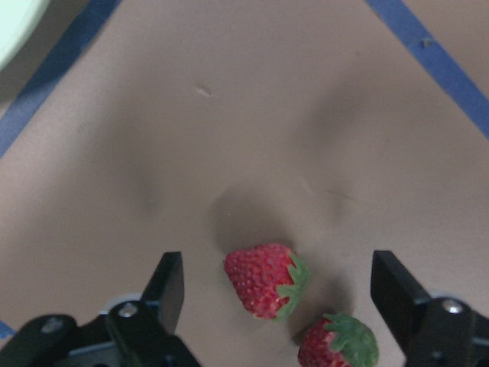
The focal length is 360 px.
**In the wrist camera image, what side-to-side and up-down translation aligns the tool tip with the pale green plate @ (21,15) (m)? Answer in a sentence.**
Correction is 0.087 metres left and 0.100 metres up.

